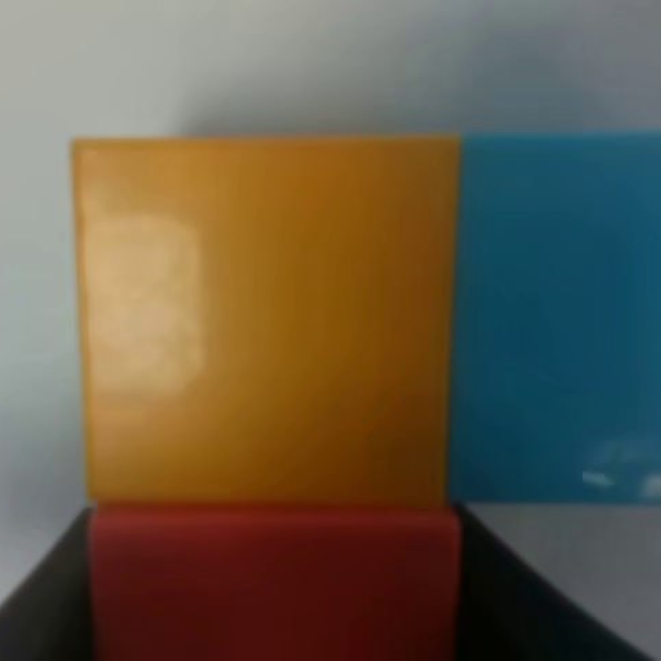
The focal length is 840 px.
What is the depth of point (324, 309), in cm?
10.8
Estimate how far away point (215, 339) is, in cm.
10.9
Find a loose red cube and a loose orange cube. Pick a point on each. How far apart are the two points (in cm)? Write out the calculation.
Loose red cube: at (274, 580), depth ≈ 11.0 cm
Loose orange cube: at (265, 324), depth ≈ 10.8 cm
Gap in the image plane ≈ 3.4 cm
Depth gap = 11.0 - 10.8 = 0.2 cm
Distance = √(gap in the image plane² + depth gap²) = √(3.4² + 0.2²) = 3.4 cm
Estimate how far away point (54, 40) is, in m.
0.155
